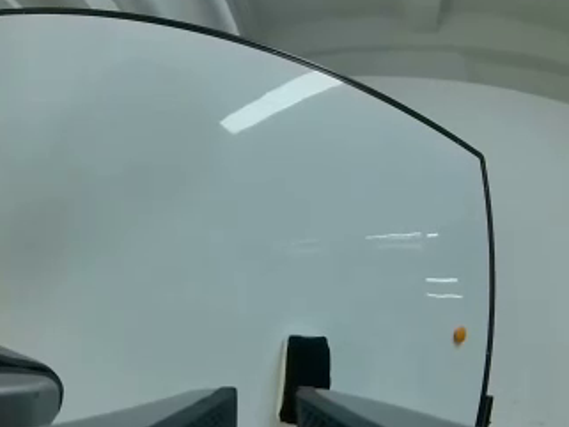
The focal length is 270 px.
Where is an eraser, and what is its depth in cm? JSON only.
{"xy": [305, 376], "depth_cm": 30.8}
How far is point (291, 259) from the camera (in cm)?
37.2
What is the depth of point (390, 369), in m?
0.388
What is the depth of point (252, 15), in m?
1.575
